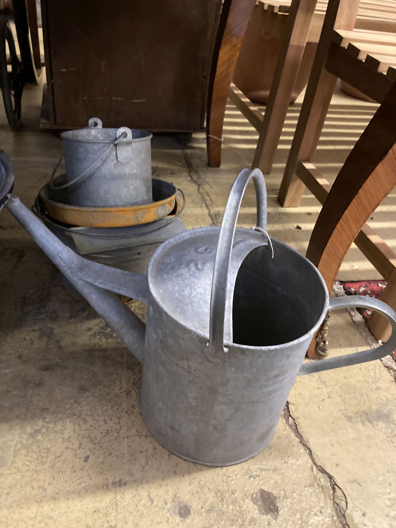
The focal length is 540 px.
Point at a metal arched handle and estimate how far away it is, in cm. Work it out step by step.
Pixel: (225, 255)
Opposite edges: (208, 357), (249, 171)
Size in the image = sqrt((249 - 208)^2 + (357 - 171)^2) = 190 px
True size ≈ 22.4 cm
Depth = focal length * true size / size in the image = 540 * 22.4 / 190 = 63.7 cm
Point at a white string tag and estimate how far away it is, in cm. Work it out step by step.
Pixel: (265, 233)
Opposite edges: (255, 225), (273, 257)
Size in the image = sqrt((273 - 255)^2 + (257 - 225)^2) = 37 px
True size ≈ 5.7 cm
Depth = focal length * true size / size in the image = 540 * 5.7 / 37 = 83.2 cm
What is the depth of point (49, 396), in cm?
92.7
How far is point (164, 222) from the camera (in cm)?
104.3
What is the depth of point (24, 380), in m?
0.94
